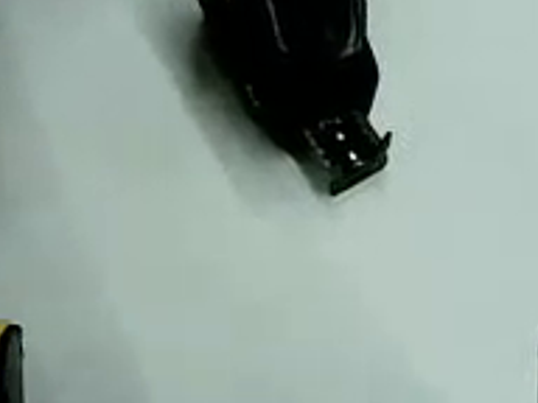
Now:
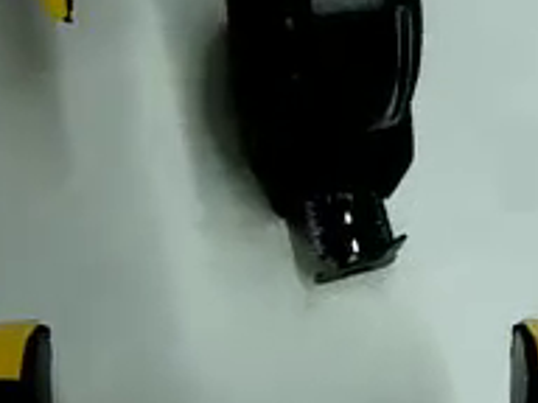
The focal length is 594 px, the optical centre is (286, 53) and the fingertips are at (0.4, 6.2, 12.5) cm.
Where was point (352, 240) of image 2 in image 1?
[349, 152]
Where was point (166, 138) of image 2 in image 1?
[175, 119]
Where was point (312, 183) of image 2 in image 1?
[305, 117]
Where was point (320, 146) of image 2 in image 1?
[306, 84]
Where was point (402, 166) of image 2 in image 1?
[372, 84]
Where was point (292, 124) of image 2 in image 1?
[282, 65]
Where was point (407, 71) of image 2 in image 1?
[358, 5]
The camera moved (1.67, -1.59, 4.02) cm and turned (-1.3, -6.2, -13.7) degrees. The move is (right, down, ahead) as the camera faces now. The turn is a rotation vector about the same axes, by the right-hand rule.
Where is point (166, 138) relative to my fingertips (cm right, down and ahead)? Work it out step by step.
Same point in image 1: (175, 119)
Lens distortion: small
With the camera's turn undone = (175, 119) rotated by (1.3, 6.2, 13.7) degrees = (229, 85)
Parallax in x = 229 - 166 = 63 px
Pixels from centre = 229 - 286 = -57 px
Depth = (focal length × move right - pixels from centre × move ahead) / parallax = (594 × 1.67 - (-57) × 4.02) / 63 = (991.98 - (-229.14)) / 63 = 1221.12 / 63 = 19.4 cm
Right of the camera = (x - centre x) × depth / focal length = (166 - 286) × 19.4 / 594 = -3.9 cm
Down from the camera = (y - centre y) × depth / focal length = (138 - 53) × 19.4 / 594 = 2.8 cm
From the fingertips = (right, down, depth) - fingertips = (-3.9, 2.8, 19.4) - (0.4, 6.2, 12.5) = (-4.3, -3.4, 6.9) cm
Would closing now pinch that exact spot? no
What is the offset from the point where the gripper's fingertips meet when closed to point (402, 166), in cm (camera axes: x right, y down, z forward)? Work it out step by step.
Same point in image 1: (372, 84)
Lens distortion: small
With the camera's turn undone = (372, 84) rotated by (1.3, 6.2, 13.7) degrees = (430, 99)
Parallax in y = 99 - 166 = -67 px
Pixels from centre = 99 - 53 = 46 px
Depth = (focal length × move down - pixels from centre × move ahead) / parallax = (594 × (-1.59) - 46 × 4.02) / (-67) = (-944.46 - 184.92) / (-67) = -1129.38 / (-67) = 16.9 cm
Right of the camera = (x - centre x) × depth / focal length = (402 - 286) × 16.9 / 594 = 3.3 cm
Down from the camera = (y - centre y) × depth / focal length = (166 - 53) × 16.9 / 594 = 3.2 cm
From the fingertips = (right, down, depth) - fingertips = (3.3, 3.2, 16.9) - (0.4, 6.2, 12.5) = (2.9, -3.0, 4.4) cm
Would closing now pinch that exact spot? no
